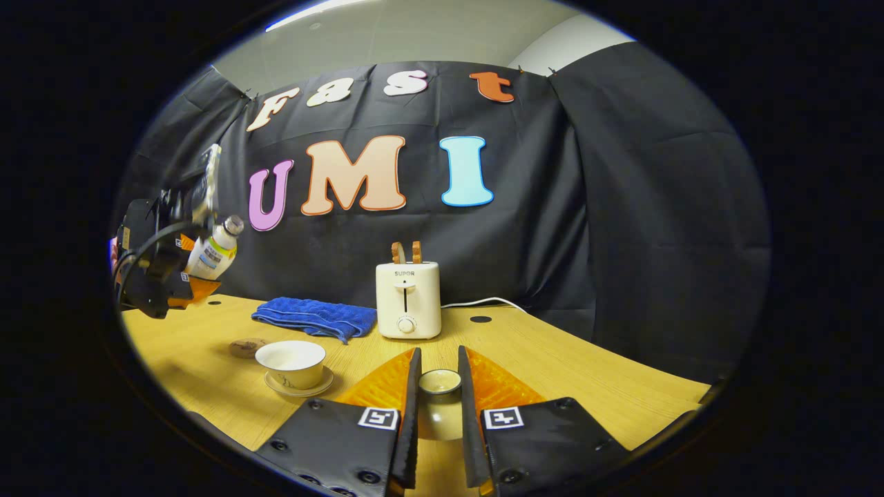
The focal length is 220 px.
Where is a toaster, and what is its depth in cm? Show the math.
Position in the image: (408, 299)
Endpoints: (376, 302), (439, 299)
Apparent size = √((439 − 376)² + (302 − 299)²) = 63 px
True size ≈ 12.8 cm
Depth = focal length × true size / apparent size = 220 × 12.8 / 63 = 44.7 cm
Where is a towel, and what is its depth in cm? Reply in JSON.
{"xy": [314, 317], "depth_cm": 43.6}
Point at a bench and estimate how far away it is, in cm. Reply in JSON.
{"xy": [552, 373], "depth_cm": 24.2}
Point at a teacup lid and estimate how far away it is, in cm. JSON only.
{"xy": [440, 397], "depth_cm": 9.8}
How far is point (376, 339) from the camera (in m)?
0.424
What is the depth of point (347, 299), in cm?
74.0
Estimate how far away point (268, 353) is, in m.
0.181
